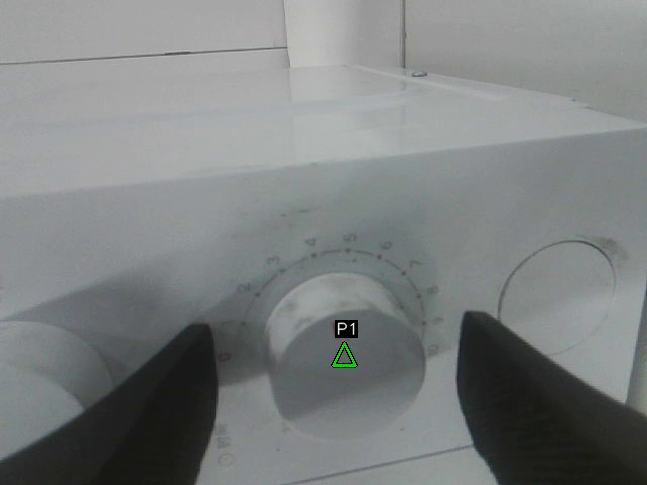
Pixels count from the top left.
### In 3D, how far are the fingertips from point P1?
Approximately 2.5 centimeters

